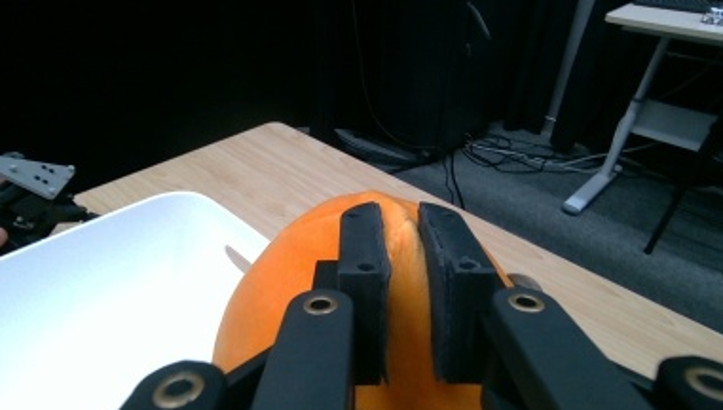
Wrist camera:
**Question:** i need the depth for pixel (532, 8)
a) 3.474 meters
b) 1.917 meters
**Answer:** b) 1.917 meters

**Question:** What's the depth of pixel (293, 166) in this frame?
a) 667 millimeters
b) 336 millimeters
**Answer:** a) 667 millimeters

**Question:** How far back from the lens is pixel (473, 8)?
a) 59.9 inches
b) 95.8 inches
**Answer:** a) 59.9 inches

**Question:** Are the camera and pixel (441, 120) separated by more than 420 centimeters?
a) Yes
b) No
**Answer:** b) No

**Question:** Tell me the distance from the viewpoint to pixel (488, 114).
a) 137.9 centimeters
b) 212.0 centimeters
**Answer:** b) 212.0 centimeters

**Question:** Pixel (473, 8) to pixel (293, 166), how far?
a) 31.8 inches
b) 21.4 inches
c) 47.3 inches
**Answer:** c) 47.3 inches

